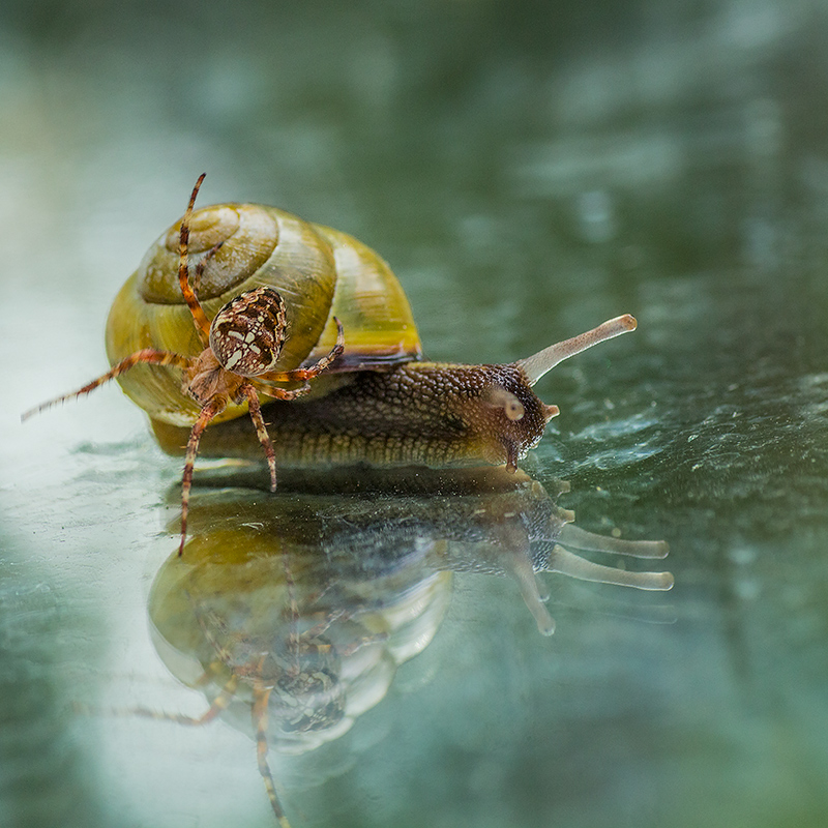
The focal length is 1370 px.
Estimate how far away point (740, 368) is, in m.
0.100
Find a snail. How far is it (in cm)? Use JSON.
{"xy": [304, 353], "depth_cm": 9.5}
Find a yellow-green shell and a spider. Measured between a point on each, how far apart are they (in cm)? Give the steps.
Yellow-green shell: pixel (246, 266), depth ~ 9.4 cm
Spider: pixel (226, 359), depth ~ 8.9 cm
Difference in the image plane ~ 0.7 cm
Depth difference = 9.4 - 8.9 = 0.5 cm
Total distance = sqrt(difference in the image plane**2 + depth difference**2) = sqrt(0.7**2 + 0.5**2) = 0.9 cm
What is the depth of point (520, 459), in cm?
9.1
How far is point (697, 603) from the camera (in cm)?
7.2
